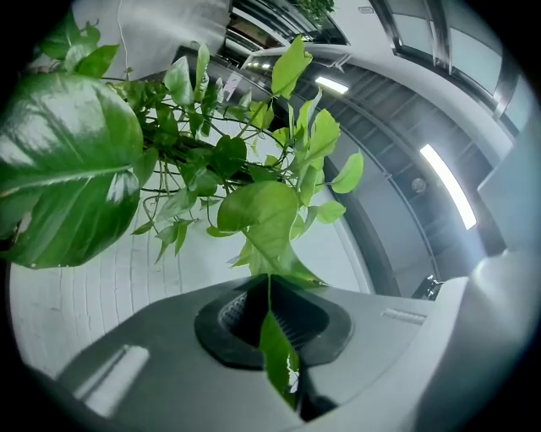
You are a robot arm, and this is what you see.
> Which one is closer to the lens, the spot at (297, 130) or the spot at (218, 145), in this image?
The spot at (218, 145)
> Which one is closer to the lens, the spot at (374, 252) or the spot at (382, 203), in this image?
The spot at (382, 203)
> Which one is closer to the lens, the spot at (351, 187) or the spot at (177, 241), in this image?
The spot at (177, 241)
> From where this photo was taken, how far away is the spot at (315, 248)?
102.5 cm
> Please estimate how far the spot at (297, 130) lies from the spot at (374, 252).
217.2 cm
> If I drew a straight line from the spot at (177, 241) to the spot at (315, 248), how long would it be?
99.0 cm
